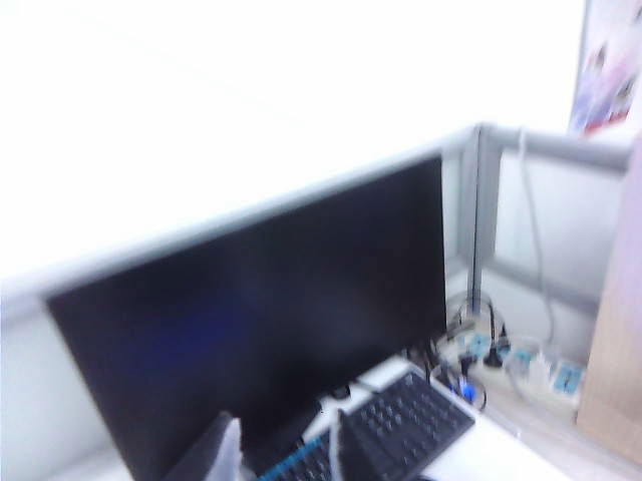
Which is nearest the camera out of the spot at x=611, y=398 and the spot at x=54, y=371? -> the spot at x=54, y=371
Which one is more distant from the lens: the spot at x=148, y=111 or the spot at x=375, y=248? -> the spot at x=375, y=248
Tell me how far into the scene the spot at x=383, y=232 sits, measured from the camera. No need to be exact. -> about 66 cm
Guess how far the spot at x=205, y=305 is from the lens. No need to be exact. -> about 53 cm
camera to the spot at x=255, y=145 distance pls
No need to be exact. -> about 62 cm
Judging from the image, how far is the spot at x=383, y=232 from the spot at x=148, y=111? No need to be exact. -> about 35 cm
